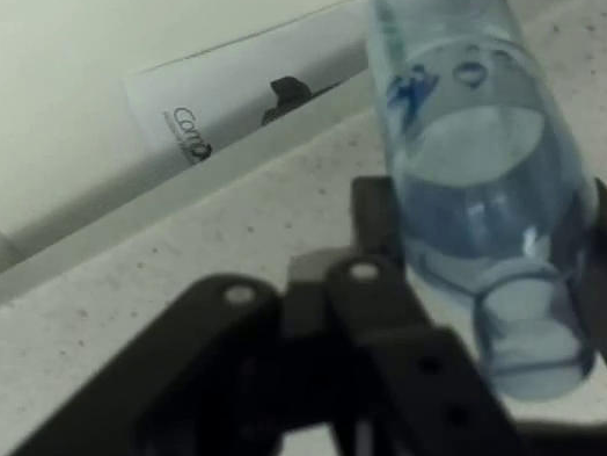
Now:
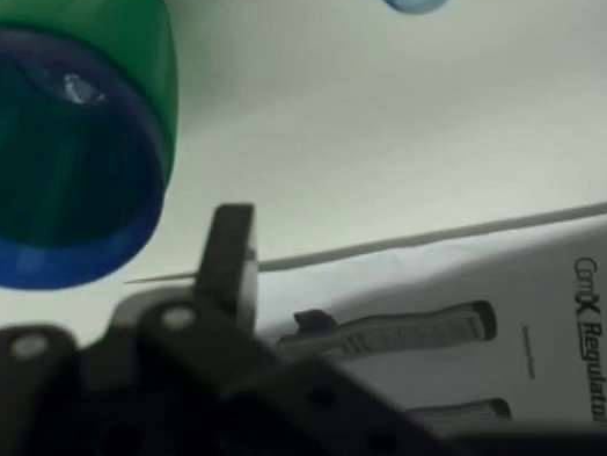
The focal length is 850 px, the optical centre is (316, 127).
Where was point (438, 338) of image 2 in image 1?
hidden
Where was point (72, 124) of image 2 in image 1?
out of view
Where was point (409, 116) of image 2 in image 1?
out of view
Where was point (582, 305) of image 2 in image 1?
hidden
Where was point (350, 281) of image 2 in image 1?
[312, 41]
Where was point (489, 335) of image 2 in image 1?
hidden
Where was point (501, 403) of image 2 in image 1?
hidden
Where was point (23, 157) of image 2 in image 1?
out of view
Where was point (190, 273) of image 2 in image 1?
[177, 56]
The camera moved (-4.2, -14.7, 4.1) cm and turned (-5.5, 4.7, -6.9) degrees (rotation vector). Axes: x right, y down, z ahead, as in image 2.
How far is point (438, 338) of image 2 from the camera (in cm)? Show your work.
Match in image 1: hidden, so can't triangulate
Depth ≈ 37.6 cm
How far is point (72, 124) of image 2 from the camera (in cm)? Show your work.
Match in image 1: out of view, so can't triangulate
Depth ≈ 29.6 cm
